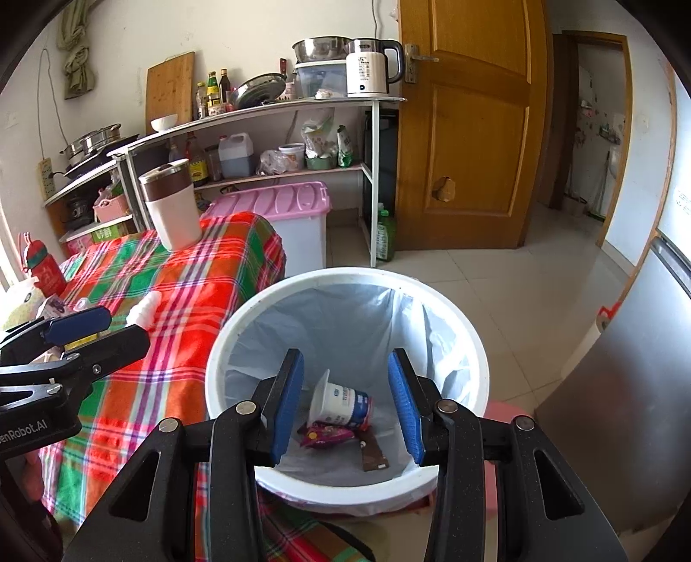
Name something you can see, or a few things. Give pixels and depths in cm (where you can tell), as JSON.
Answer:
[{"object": "pink-lidded storage box", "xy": [281, 208], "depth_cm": 94.9}, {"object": "white trash bin", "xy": [242, 320], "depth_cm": 24.8}, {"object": "brown wrapper", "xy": [372, 454], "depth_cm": 25.0}, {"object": "pink wrapper", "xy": [324, 435], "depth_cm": 27.5}, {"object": "wooden door", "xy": [467, 130], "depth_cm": 90.4}, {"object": "fridge", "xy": [648, 346]}]

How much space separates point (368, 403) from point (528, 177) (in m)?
1.358

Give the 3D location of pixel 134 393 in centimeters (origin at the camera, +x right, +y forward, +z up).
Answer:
(-19.4, 17.7, -9.5)

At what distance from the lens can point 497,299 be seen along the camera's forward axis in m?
1.006

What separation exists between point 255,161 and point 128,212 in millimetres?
652

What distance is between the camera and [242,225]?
42.1cm

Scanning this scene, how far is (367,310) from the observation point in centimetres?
30.9

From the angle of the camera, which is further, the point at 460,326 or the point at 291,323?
the point at 291,323

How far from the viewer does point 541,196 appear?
6.310ft

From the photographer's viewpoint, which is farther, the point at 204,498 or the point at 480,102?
the point at 480,102

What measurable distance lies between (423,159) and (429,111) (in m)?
0.219

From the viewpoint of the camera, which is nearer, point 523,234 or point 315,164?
point 315,164

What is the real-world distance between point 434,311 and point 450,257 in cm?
108.3

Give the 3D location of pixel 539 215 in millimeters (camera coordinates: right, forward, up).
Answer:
(1685, 1765, 649)

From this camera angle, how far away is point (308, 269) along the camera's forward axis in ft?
3.572

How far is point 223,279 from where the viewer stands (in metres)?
0.305

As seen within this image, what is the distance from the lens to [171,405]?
0.565 ft

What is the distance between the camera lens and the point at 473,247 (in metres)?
1.278
